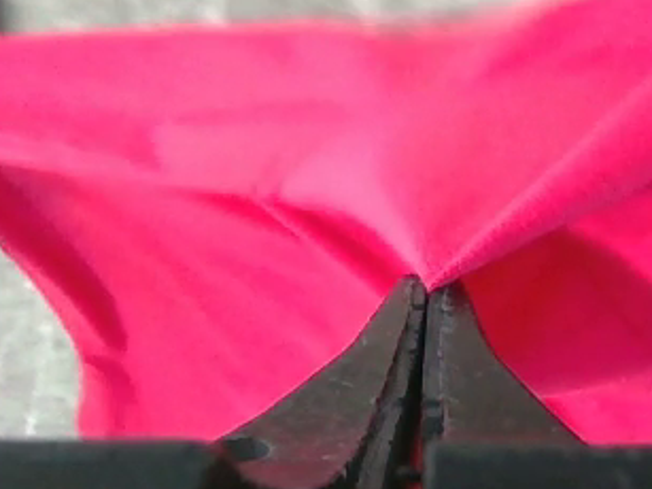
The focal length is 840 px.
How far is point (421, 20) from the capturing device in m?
0.36

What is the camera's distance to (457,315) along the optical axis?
0.12 meters

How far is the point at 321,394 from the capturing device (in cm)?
9.3

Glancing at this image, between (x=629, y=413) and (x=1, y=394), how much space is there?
0.63m

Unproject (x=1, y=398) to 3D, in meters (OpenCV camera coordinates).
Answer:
(-0.268, 0.127, 0.759)

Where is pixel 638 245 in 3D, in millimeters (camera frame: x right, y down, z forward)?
(91, 1, 236)

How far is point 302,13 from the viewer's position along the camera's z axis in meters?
0.42

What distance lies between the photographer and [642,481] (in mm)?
32

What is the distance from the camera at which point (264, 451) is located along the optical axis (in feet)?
0.25

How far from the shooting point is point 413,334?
0.11 m

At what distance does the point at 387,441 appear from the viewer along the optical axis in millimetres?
81

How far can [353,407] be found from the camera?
0.09 meters

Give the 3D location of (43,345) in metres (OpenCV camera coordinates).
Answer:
(-0.212, 0.075, 0.683)
